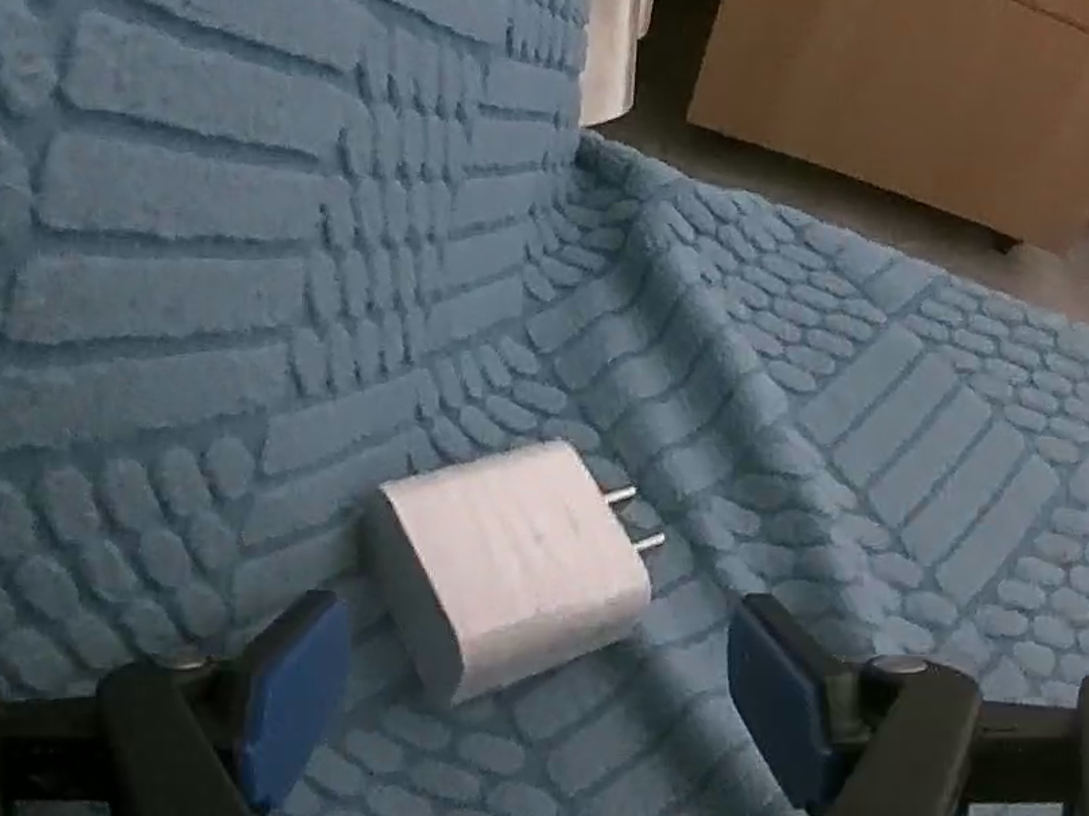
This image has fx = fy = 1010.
the white charger at pixel (x=510, y=570) span across = 4.8 centimetres
